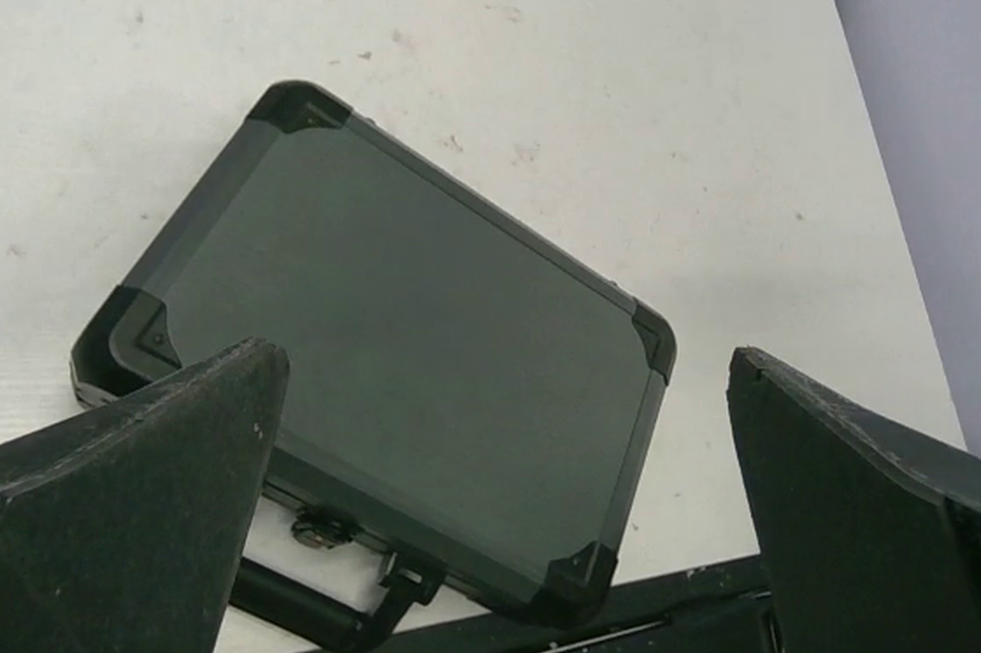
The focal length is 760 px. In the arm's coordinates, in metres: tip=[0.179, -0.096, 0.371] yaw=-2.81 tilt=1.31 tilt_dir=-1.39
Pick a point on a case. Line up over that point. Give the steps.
Case: at (485, 364)
Spot straight below the gripper: (210, 502)
Gap right in the picture ≈ 0.128 m
Gap up in the picture ≈ 0.080 m
Picture right, in the arm's axes = (cos(yaw), sin(yaw)) = (cos(-2.81), sin(-2.81)) = (-0.946, -0.326)
Picture up, in the arm's axes = (-sin(yaw), cos(yaw)) = (0.326, -0.946)
Move = gap right × picture right + gap up × picture up = 0.128 × (-0.946, -0.326) + 0.080 × (0.326, -0.946) = (-0.095, -0.117) m
New position = tip + move = (0.179, -0.096) + (-0.095, -0.117) = (0.084, -0.213) m
Distance to move = √((-0.095)² + (-0.117)²) = 0.151 m
Already lined up (within 0.02 m)? 0.151 ≥ 0.02, so no
